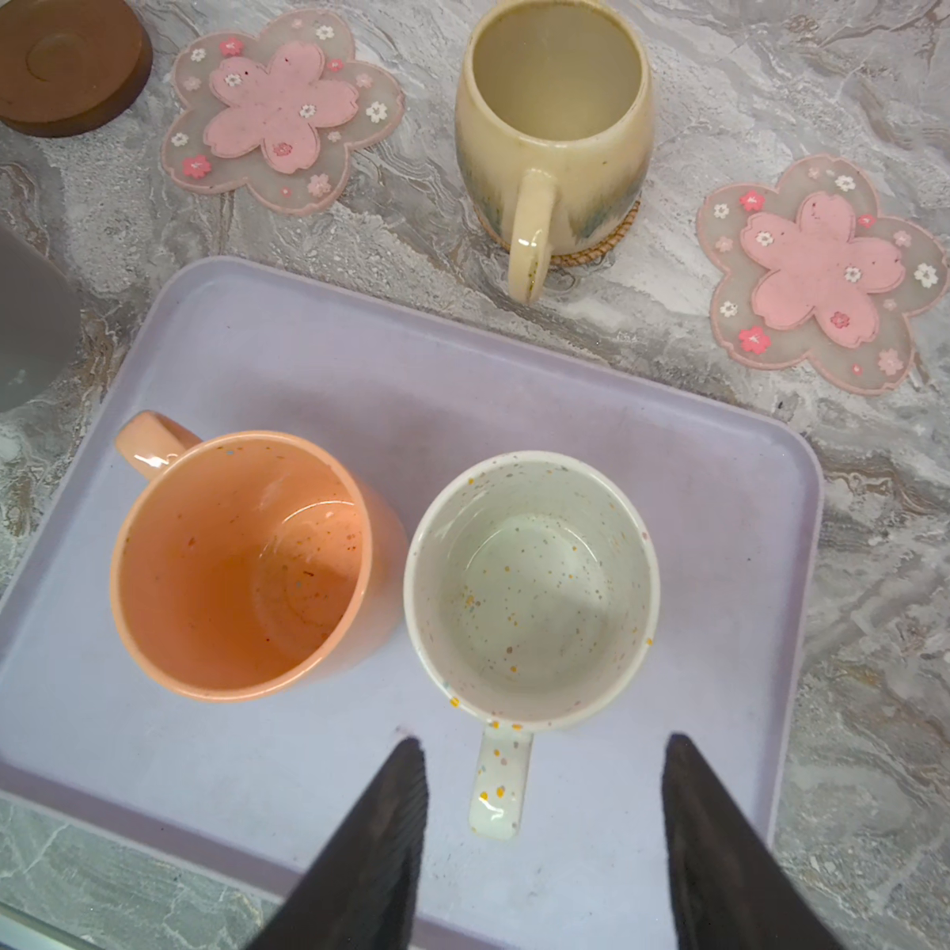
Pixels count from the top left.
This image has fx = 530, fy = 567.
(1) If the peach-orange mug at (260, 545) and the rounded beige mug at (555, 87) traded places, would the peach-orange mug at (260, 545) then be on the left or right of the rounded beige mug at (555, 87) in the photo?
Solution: right
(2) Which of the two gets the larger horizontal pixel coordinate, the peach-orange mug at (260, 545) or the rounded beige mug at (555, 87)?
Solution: the rounded beige mug
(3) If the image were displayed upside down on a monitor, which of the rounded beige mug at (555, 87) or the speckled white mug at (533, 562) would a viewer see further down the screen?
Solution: the rounded beige mug
